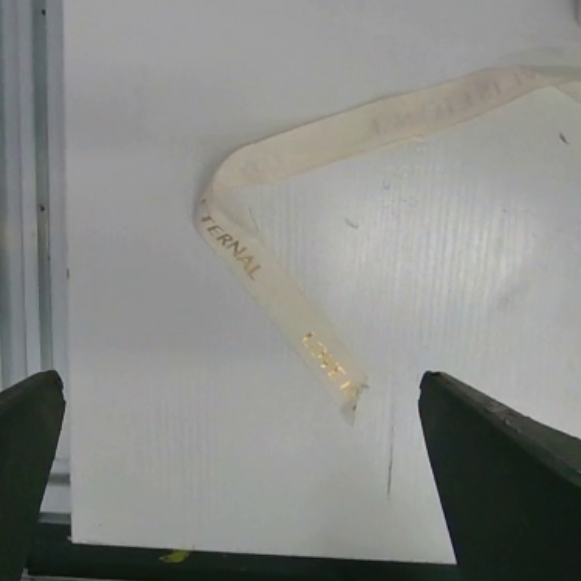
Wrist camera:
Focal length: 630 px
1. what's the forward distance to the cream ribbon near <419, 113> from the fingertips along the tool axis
23.3 cm
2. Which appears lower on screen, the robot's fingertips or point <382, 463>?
point <382, 463>
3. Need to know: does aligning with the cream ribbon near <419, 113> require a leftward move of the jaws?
no
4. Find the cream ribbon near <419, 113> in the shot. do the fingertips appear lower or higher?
lower
